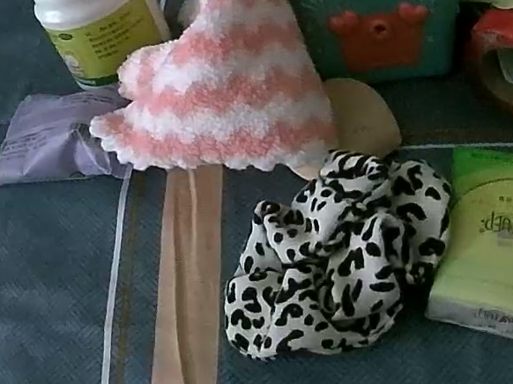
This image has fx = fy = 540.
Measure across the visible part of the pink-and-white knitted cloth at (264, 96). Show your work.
Real span ≈ 7.3 cm
Endpoints: (180, 37), (335, 146)
Span in pixels = √((335 - 180)² + (146 - 37)²) = 189 px
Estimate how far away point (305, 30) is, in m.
0.230
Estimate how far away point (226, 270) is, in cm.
22.7
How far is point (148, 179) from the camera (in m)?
0.263
